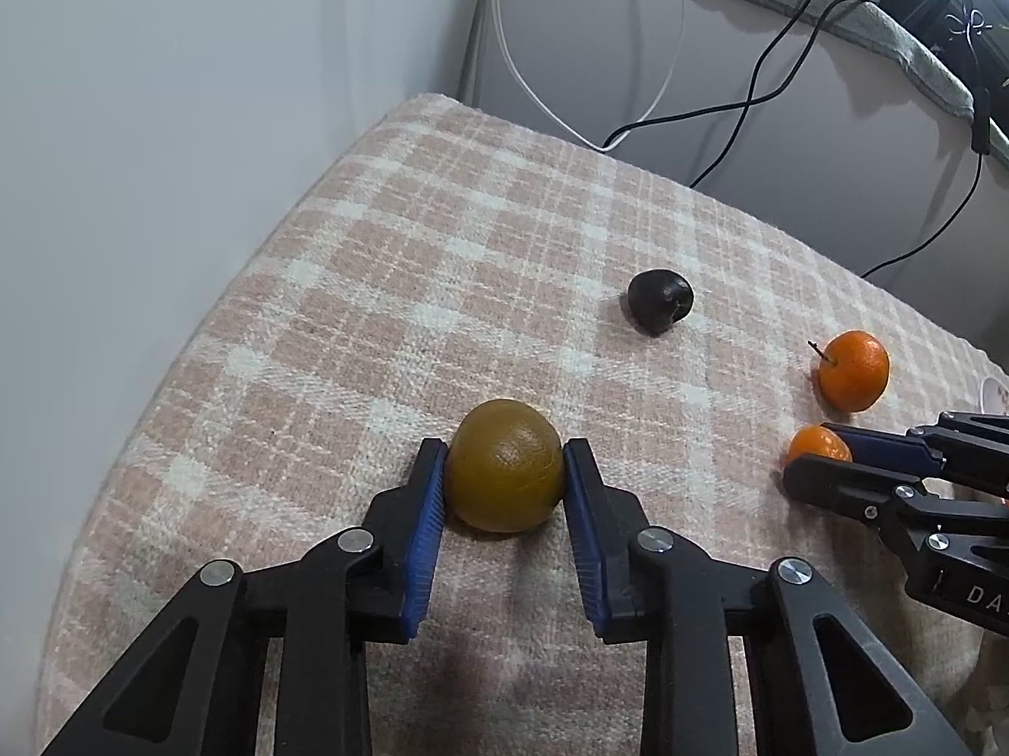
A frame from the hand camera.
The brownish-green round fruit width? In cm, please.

Around 2.9 centimetres across.

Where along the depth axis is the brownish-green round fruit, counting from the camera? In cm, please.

Depth: 10.3 centimetres.

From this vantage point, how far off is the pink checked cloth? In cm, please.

17.5 centimetres.

